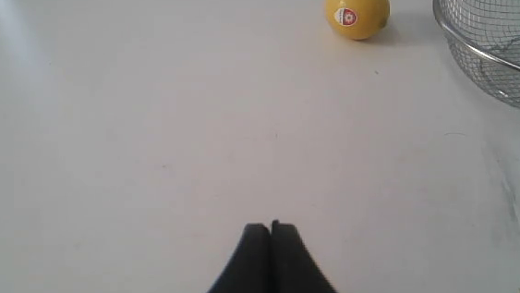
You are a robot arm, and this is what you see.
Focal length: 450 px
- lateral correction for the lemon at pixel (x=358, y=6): right
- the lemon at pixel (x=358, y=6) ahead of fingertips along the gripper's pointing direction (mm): 327
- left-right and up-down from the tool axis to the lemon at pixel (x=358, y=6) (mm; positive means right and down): (84, -36)
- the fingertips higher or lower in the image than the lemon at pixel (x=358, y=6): lower
